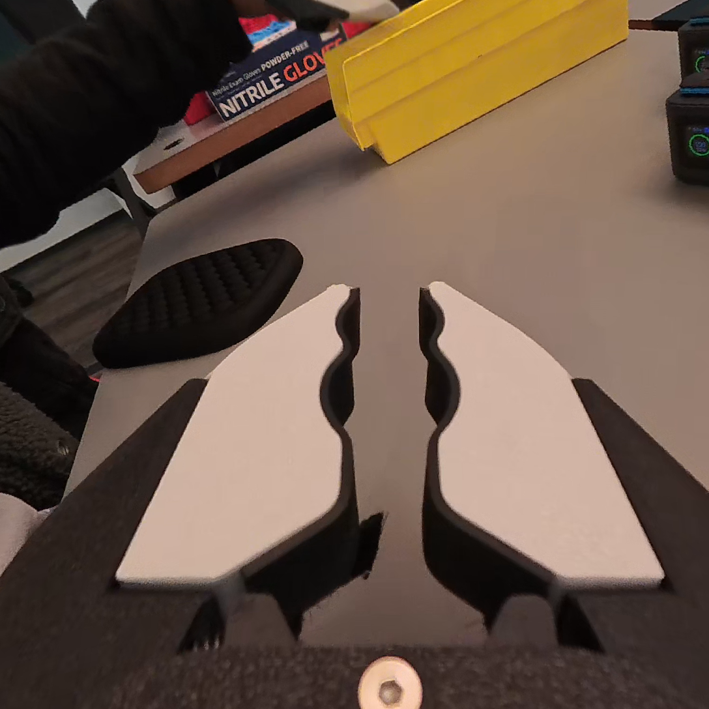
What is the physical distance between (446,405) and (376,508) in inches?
5.20

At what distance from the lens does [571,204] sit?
31.6 centimetres

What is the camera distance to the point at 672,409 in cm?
19.1

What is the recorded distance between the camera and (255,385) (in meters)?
0.10

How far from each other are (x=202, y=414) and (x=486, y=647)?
2.19 inches

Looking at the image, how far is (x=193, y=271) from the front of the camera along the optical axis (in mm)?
468

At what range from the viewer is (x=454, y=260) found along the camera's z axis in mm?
332

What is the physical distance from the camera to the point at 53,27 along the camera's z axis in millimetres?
1104

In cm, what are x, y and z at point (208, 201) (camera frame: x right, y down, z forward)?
(-18.6, -20.2, 69.2)

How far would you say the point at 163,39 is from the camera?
47.5 cm

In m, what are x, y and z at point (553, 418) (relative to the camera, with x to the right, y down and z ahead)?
(0.033, 0.010, 0.085)

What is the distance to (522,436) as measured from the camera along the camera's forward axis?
8.2 cm

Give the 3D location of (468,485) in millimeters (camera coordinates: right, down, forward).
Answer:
(17, 18, 75)

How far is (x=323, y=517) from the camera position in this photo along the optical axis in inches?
2.83
